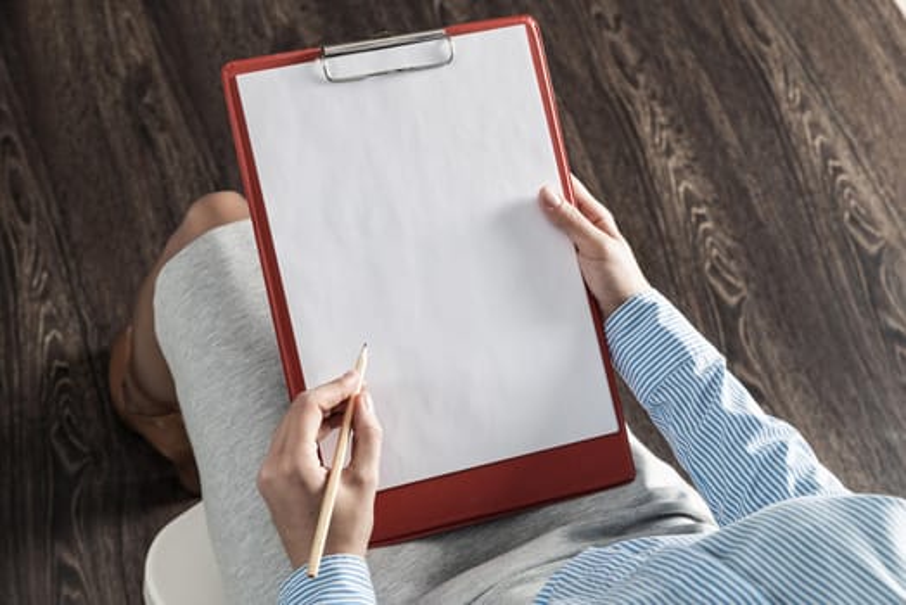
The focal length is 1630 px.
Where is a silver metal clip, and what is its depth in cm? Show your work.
Pixel: (386, 45)
Opposite edges: (322, 63), (452, 45)
Apparent size = sqrt((452 - 322)^2 + (63 - 45)^2) = 131 px
Physical size: about 9.2 cm
Distance = focal length * physical size / apparent size = 1630 * 9.2 / 131 = 114.5 cm
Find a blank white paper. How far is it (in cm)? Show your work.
Pixel: (431, 254)
Opposite edges: (317, 61), (517, 455)
Apparent size = sqrt((517 - 317)^2 + (455 - 61)^2) = 442 px
Physical size: about 31.6 cm
Distance = focal length * physical size / apparent size = 1630 * 31.6 / 442 = 116.5 cm
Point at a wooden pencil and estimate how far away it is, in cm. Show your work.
Pixel: (336, 474)
Opposite edges: (310, 576), (367, 344)
Apparent size = sqrt((367 - 310)^2 + (576 - 344)^2) = 239 px
Physical size: about 15.1 cm
Distance = focal length * physical size / apparent size = 1630 * 15.1 / 239 = 103.0 cm
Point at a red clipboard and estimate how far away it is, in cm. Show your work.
Pixel: (486, 477)
Opposite edges: (299, 52), (517, 509)
Apparent size = sqrt((517 - 299)^2 + (509 - 52)^2) = 506 px
Physical size: about 36.3 cm
Distance = focal length * physical size / apparent size = 1630 * 36.3 / 506 = 116.9 cm
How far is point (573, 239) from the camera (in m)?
1.180
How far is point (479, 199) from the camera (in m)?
1.177
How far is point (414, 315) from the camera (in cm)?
115.9
